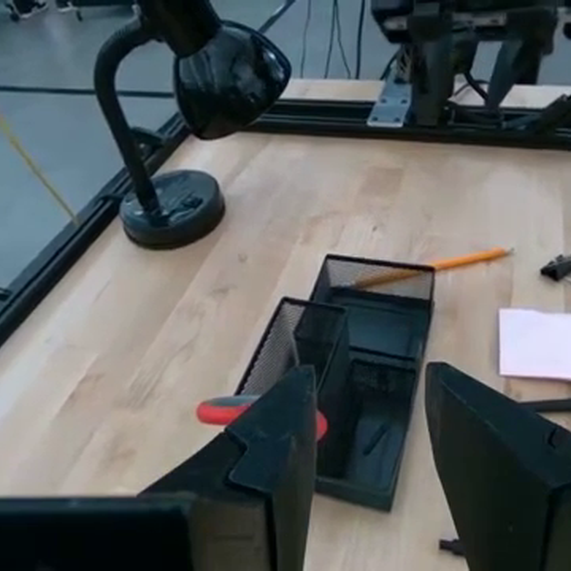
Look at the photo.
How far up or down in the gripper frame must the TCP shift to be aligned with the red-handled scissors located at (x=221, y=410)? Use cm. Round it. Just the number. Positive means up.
-9
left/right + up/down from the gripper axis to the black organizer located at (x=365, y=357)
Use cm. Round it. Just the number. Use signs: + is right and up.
(3, -14)
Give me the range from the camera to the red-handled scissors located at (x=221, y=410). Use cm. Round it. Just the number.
26
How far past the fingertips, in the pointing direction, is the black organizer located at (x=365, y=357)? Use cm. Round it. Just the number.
28
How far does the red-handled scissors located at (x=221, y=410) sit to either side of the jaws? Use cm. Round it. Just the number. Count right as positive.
-6
